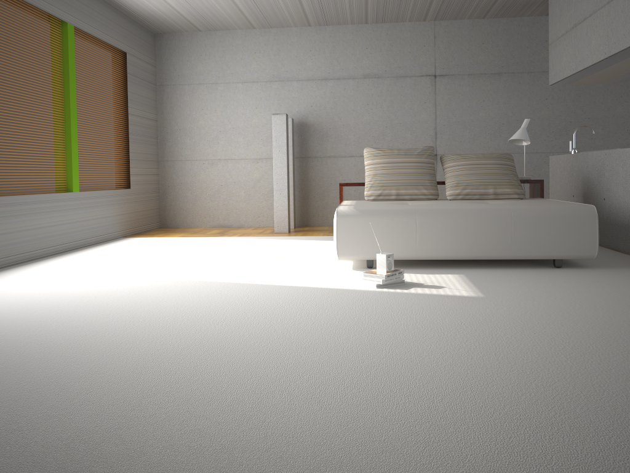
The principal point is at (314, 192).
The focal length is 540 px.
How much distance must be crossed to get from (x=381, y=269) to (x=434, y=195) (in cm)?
205

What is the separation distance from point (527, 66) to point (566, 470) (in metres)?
7.72

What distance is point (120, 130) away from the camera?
26.2 feet

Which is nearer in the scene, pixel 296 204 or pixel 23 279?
pixel 23 279

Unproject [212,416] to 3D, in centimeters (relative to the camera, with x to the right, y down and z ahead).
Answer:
(-35, 75, 184)

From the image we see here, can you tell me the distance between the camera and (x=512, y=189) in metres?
5.58

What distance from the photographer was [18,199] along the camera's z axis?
5.28 metres

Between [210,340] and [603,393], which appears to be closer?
[603,393]

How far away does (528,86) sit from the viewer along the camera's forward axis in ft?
27.1

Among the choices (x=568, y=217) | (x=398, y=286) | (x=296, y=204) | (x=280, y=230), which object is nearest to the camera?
(x=398, y=286)

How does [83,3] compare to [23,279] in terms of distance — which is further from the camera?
[83,3]

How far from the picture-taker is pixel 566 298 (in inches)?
136

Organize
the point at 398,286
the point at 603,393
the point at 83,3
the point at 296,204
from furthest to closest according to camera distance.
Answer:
the point at 296,204
the point at 83,3
the point at 398,286
the point at 603,393

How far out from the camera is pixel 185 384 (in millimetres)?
2121

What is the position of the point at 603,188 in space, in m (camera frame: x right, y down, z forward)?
(3.03, -0.04, 5.71)

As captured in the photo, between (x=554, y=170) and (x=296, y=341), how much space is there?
5.72 m

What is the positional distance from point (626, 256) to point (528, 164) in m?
3.42

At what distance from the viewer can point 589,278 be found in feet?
13.3

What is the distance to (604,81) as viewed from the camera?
7.09 m

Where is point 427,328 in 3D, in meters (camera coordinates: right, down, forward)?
(0.59, 0.70, 2.83)

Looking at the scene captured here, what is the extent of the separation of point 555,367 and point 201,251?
432 cm

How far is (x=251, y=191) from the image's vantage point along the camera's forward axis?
8713mm

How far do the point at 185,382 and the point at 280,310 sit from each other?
1.18 meters
